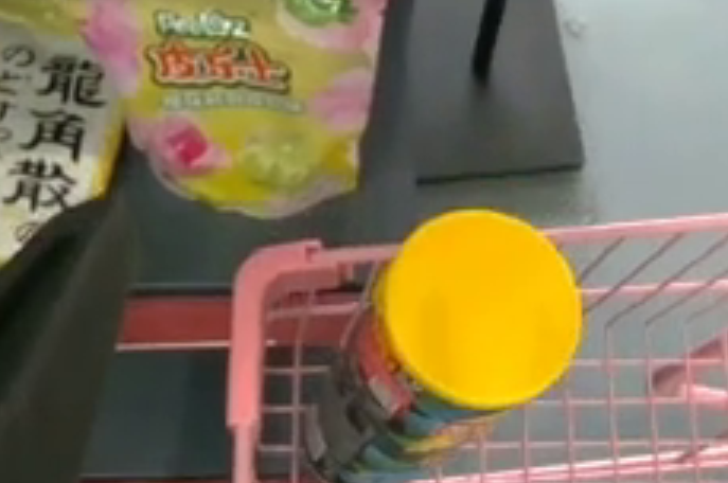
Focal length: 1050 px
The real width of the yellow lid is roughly 6.5 centimetres.
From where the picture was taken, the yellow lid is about 33.9 centimetres away.
